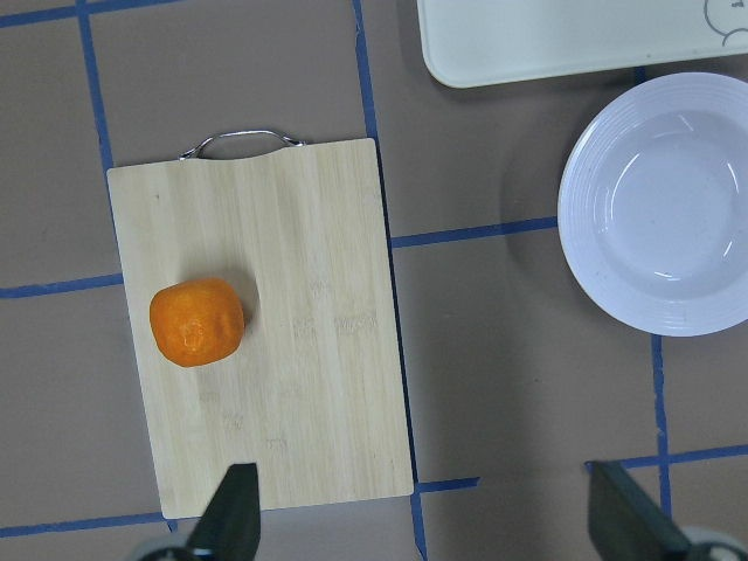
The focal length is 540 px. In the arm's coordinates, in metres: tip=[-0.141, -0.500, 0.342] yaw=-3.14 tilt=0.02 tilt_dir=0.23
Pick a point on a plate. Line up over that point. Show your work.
Plate: at (652, 198)
Spot straight below the gripper: (397, 304)
Error right in the image ≈ 0.229 m
Error up in the image ≈ 0.095 m
Image right, in the arm's axes = (cos(yaw), sin(yaw)) = (cos(-3.14), sin(-3.14)) = (-1.000, -0.002)
Image up, in the arm's axes = (-sin(yaw), cos(yaw)) = (0.002, -1.000)
Move = error right · image right + error up · image up = 0.229 · (-1.000, -0.002) + 0.095 · (0.002, -1.000) = (-0.229, -0.095) m
Goal = tip + move = (-0.141, -0.500) + (-0.229, -0.095) = (-0.370, -0.595) m
Length of the move = √((-0.229)² + (-0.095)²) = 0.248 m
Lined up to begin with (within 0.02 m)? 0.248 ≥ 0.02, so no
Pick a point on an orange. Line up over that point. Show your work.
Orange: at (195, 314)
Spot straight below the gripper: (397, 304)
Error right in the image ≈ -0.162 m
Error up in the image ≈ 0.003 m
Image right, in the arm's axes = (cos(yaw), sin(yaw)) = (cos(-3.14), sin(-3.14)) = (-1.000, -0.002)
Image up, in the arm's axes = (-sin(yaw), cos(yaw)) = (0.002, -1.000)
Move = error right · image right + error up · image up = -0.162 · (-1.000, -0.002) + 0.003 · (0.002, -1.000) = (0.162, -0.003) m
Goal = tip + move = (-0.141, -0.500) + (0.162, -0.003) = (0.021, -0.503) m
Length of the move = √(0.162² + (-0.003)²) = 0.162 m
Lined up to begin with (within 0.02 m)? 0.162 ≥ 0.02, so no
